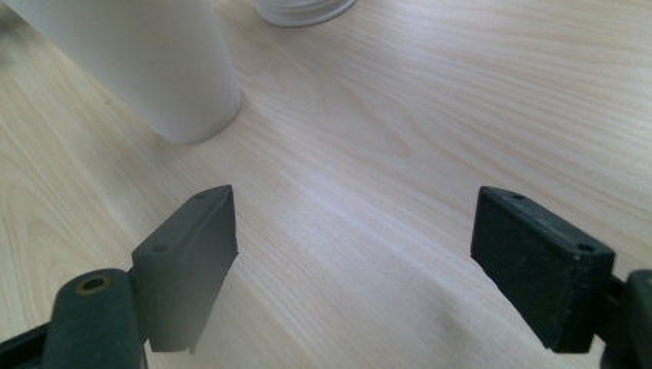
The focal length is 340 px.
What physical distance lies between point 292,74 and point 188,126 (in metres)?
0.08

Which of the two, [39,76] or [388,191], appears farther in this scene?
[39,76]

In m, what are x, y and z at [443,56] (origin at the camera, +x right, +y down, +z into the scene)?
(0.075, -0.081, 0.211)

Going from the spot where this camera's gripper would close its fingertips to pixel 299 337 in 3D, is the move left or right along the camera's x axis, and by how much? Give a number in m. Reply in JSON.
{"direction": "left", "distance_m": 0.020}

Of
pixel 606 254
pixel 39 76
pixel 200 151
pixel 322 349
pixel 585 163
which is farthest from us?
pixel 39 76

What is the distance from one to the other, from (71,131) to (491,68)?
0.28 metres

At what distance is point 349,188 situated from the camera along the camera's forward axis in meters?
0.17

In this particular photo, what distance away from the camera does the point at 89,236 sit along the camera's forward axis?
183 millimetres

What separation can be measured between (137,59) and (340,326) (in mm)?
145

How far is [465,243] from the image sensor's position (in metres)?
0.15

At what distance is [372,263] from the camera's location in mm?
148

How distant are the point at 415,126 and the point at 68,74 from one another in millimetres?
286

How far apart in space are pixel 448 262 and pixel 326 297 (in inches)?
2.14

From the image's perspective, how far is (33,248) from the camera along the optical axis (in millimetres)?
185

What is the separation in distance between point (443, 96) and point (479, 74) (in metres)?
0.03

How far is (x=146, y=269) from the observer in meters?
0.06

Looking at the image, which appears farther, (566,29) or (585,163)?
(566,29)

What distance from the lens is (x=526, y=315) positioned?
0.08m

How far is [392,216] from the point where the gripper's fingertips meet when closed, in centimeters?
5.3

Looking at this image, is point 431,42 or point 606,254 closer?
point 606,254

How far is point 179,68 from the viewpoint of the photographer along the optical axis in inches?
6.37

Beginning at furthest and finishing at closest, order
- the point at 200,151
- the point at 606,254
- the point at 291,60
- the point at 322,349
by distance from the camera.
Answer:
the point at 291,60
the point at 200,151
the point at 322,349
the point at 606,254

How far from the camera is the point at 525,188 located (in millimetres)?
155

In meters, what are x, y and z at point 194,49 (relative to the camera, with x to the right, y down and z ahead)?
(-0.064, -0.066, 0.163)

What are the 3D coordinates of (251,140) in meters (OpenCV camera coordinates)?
(-0.044, -0.026, 0.200)

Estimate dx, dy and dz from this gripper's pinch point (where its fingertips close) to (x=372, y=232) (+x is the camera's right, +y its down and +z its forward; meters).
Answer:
(0.013, 0.016, 0.044)

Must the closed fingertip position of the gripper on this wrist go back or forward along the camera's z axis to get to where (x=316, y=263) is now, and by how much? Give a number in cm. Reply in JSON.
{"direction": "forward", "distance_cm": 4.0}
